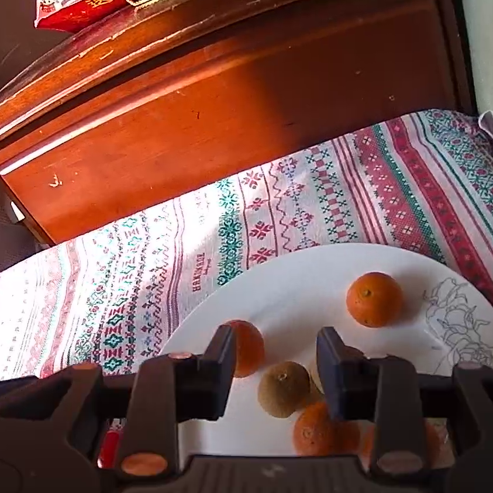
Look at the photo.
check: width of the orange seen at (373, 299) < 4.3 cm?
Answer:
Yes
Give me the range from the camera to the orange seen at (373, 299). Roughly is fine.
Answer:
About 22 cm from the camera.
depth check: the brown fruit seen at (282, 388) vs the white plate seen at (292, 296), which is farther
Answer:
The white plate.
